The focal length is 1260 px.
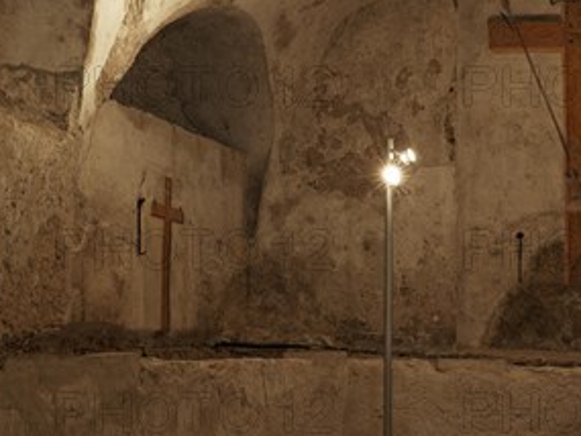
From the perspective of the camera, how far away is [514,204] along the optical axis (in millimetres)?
8312

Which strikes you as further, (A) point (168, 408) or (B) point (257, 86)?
(B) point (257, 86)

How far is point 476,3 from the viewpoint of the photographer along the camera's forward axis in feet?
27.6

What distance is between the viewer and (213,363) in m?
5.57

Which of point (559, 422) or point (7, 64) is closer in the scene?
point (7, 64)

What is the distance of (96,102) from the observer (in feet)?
19.9

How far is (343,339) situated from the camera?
8325 millimetres

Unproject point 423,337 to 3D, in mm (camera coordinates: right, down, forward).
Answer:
(853, 766, 8228)

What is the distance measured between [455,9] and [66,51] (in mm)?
3453

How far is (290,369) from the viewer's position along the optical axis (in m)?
6.40

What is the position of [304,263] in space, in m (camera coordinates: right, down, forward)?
(0.09, 0.30, 8.44)

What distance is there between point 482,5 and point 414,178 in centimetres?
125

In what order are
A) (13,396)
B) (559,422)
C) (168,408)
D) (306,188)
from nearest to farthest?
1. (13,396)
2. (168,408)
3. (559,422)
4. (306,188)

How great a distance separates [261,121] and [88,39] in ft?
9.12

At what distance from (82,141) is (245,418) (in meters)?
1.52

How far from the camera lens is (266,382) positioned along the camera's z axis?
610 centimetres

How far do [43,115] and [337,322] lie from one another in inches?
125

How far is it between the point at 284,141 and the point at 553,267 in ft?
6.37

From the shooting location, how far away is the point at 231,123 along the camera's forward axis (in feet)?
27.7

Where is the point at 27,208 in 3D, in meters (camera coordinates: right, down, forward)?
(-1.17, -0.04, 5.59)

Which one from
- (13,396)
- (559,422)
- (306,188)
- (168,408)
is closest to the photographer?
(13,396)

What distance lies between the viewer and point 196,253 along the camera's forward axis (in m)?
7.72

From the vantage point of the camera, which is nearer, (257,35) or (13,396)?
(13,396)
